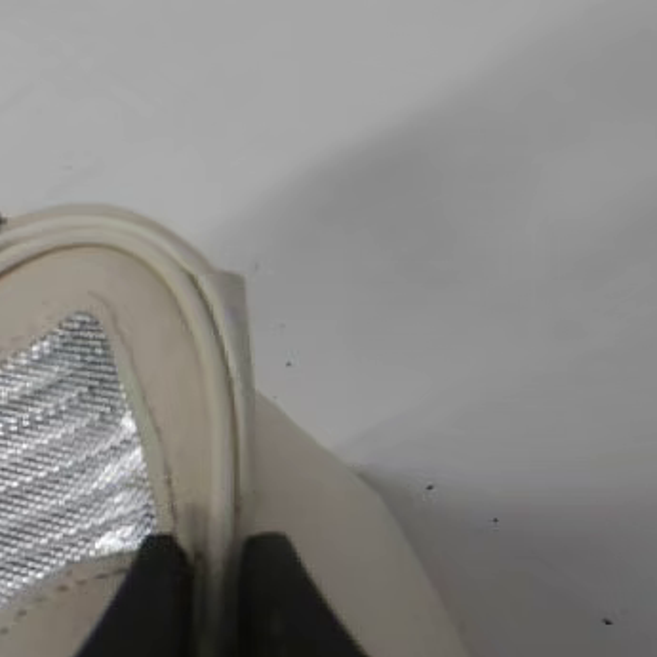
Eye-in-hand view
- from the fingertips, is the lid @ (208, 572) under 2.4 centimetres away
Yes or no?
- yes
